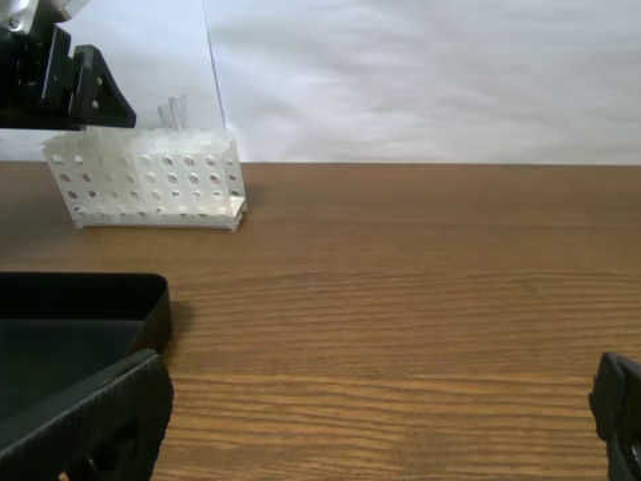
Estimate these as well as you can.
* **jaw tip to the black tray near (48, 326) distance:** 14.2 inches
